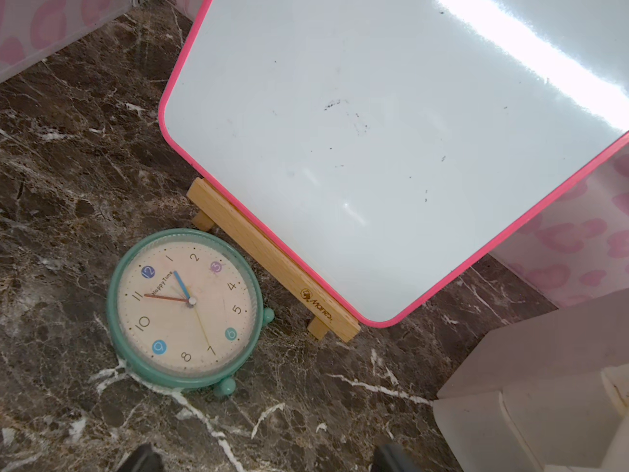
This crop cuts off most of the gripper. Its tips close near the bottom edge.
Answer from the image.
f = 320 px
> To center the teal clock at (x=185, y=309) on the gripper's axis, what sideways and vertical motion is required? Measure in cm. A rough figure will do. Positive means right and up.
(-7, -5)
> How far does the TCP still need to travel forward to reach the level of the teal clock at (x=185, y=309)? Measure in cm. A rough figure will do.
16
